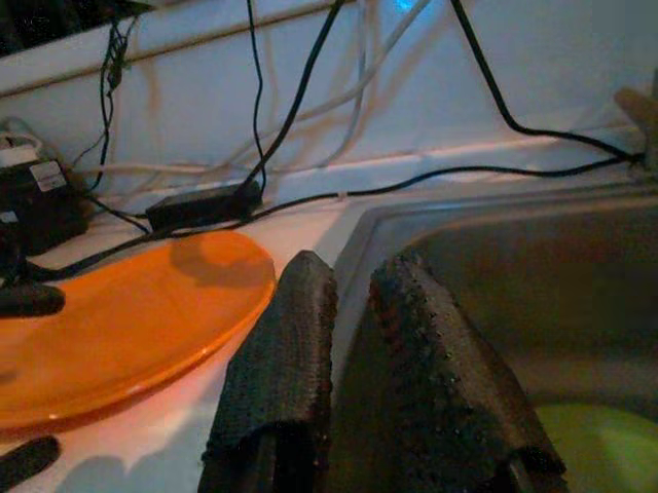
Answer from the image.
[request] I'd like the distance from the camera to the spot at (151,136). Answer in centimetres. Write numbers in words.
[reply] Fifty-two centimetres.
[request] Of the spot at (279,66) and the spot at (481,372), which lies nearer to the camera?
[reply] The spot at (481,372).
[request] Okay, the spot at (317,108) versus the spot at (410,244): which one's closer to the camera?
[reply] The spot at (410,244).
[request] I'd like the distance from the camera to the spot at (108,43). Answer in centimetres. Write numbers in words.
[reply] Forty-six centimetres.
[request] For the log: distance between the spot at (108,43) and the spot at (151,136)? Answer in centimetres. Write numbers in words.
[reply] Eleven centimetres.
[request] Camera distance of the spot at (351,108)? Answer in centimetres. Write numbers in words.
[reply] Forty-four centimetres.
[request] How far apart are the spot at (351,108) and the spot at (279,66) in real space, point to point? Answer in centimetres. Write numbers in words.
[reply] Nine centimetres.
